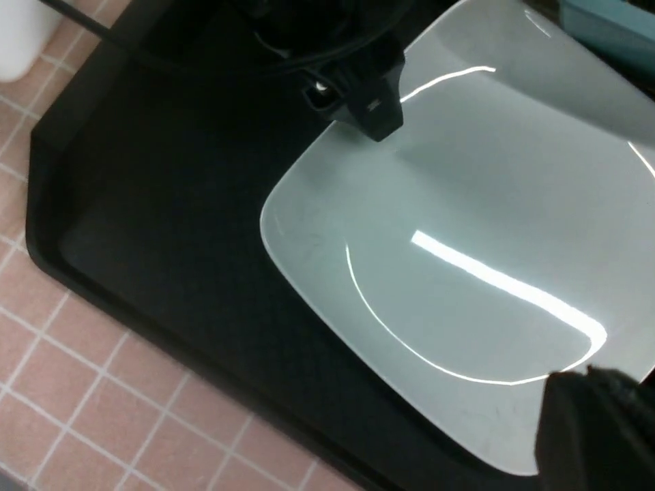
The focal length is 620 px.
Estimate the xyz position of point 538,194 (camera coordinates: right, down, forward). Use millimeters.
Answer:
(134, -32, 389)

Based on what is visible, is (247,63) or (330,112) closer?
(330,112)

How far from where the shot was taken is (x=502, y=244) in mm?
385

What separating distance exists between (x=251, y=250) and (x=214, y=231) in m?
0.028

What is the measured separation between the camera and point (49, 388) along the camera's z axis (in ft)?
1.325

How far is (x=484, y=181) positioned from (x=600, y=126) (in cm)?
8.1

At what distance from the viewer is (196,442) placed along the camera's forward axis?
38.8 centimetres

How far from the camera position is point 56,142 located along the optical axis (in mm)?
408

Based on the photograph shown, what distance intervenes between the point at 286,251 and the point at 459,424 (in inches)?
5.90

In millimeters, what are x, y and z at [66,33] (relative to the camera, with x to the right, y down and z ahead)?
(-184, -149, 452)

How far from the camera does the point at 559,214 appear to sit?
15.14 inches

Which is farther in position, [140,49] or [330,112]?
[140,49]

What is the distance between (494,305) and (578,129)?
5.00 inches

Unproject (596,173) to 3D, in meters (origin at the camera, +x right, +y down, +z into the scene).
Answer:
(0.170, -0.046, 0.386)

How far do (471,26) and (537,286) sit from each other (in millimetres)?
173

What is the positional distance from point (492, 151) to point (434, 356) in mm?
138

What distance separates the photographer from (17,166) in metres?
0.437

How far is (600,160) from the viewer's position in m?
0.387

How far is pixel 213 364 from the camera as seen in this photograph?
1.287 feet

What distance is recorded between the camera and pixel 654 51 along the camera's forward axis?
34.3cm
